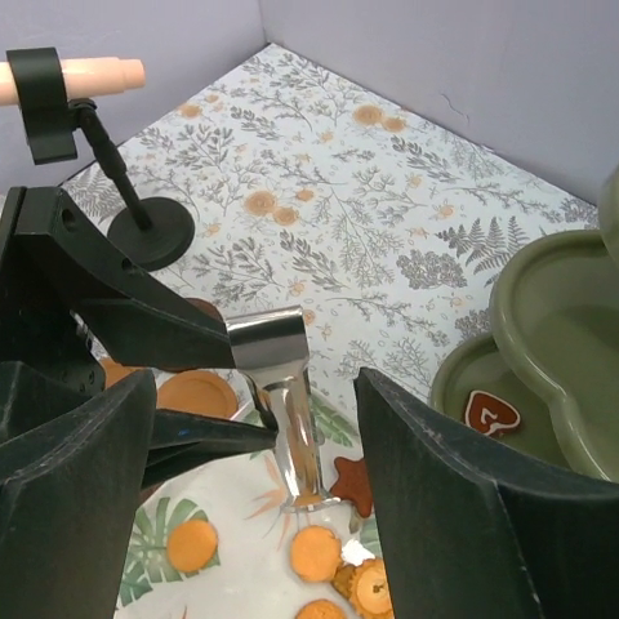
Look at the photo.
lateral delta fingertips to the brown star
Round it.
Answer: Right: 8 centimetres.
how much further does the gripper need to advance to be level with the brown star
Round it.
Answer: 8 centimetres.
